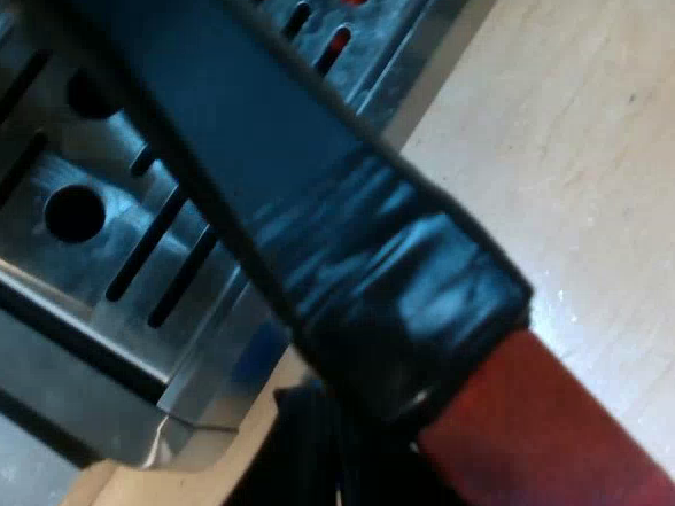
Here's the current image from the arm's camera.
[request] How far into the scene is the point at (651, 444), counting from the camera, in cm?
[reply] About 27.1 cm
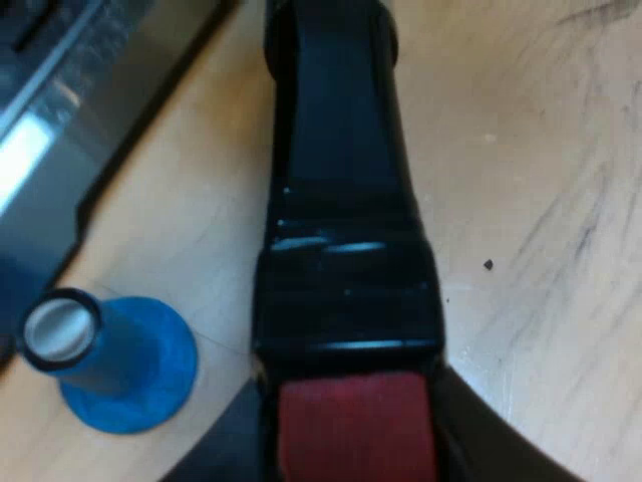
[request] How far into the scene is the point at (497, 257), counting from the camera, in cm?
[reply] About 24.9 cm
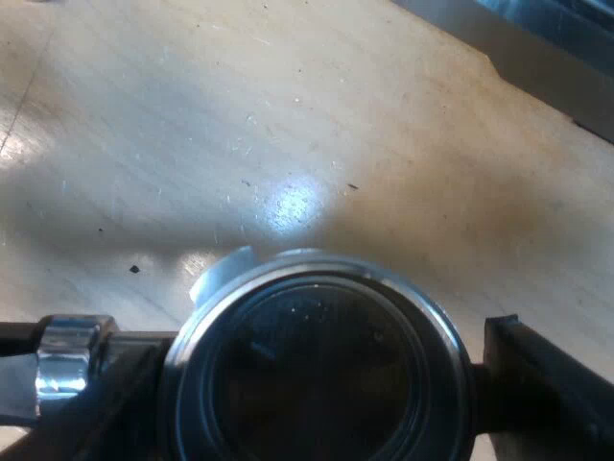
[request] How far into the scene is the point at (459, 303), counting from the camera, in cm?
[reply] About 25.7 cm
